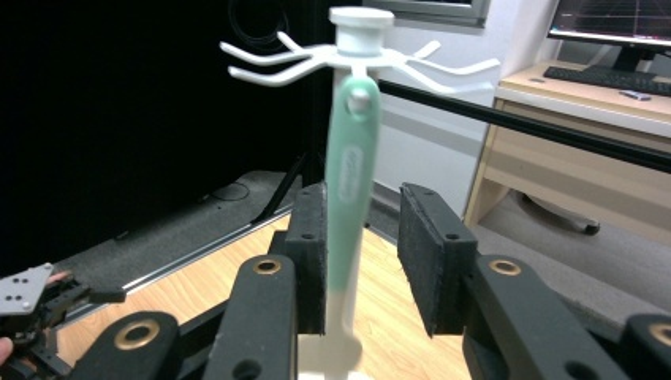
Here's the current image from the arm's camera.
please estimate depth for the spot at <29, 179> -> 111.3 cm
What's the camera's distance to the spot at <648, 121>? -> 101.3 cm
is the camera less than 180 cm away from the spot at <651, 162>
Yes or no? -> Yes
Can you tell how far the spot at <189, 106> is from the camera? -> 144.0 cm
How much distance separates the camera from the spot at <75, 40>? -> 106.0 cm
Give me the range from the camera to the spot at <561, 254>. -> 157.5 cm
